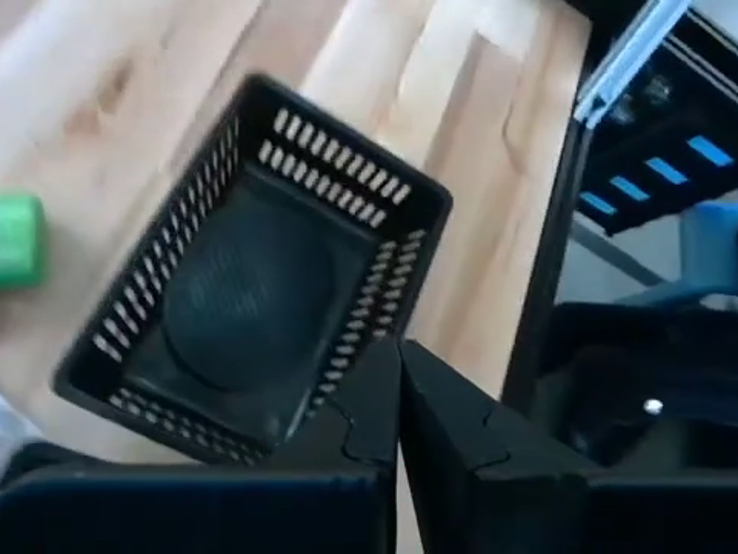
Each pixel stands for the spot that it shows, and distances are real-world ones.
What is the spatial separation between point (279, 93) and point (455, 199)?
139 millimetres

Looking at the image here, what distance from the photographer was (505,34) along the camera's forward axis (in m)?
0.375

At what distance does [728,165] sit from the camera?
0.491 m

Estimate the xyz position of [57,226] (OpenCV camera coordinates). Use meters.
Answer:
(-0.142, -0.023, 0.220)

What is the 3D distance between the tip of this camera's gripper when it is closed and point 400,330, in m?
0.106

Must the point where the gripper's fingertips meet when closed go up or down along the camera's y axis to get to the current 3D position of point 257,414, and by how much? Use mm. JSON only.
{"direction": "down", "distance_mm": 45}

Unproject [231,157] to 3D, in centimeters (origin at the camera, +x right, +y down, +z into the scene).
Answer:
(-6.5, -5.6, 23.3)

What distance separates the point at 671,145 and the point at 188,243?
0.470m

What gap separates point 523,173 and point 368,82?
0.403ft

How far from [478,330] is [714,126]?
341 mm

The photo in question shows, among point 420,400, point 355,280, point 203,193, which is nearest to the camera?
point 420,400

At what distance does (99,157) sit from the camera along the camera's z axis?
9.25 inches

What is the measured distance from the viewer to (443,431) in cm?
6.7

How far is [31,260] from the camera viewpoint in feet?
0.632

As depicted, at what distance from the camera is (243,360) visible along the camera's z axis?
0.758 ft

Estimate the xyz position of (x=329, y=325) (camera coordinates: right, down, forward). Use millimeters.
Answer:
(-20, 25, 256)

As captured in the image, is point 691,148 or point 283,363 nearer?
point 283,363

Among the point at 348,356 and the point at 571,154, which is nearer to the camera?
the point at 348,356

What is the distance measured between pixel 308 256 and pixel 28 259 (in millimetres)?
126

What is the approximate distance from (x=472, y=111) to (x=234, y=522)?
34.4 centimetres

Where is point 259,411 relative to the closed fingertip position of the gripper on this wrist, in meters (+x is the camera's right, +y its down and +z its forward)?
(-0.057, 0.043, 0.122)

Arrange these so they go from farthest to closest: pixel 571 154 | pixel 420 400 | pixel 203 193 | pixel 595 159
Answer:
pixel 595 159 > pixel 571 154 > pixel 203 193 > pixel 420 400

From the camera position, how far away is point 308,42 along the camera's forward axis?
0.301 m

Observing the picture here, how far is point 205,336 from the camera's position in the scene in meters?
0.226

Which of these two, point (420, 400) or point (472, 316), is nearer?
point (420, 400)

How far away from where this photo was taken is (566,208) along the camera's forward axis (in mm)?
355

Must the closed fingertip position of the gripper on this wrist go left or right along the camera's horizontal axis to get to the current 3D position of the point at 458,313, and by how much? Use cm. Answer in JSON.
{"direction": "right", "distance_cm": 4.8}
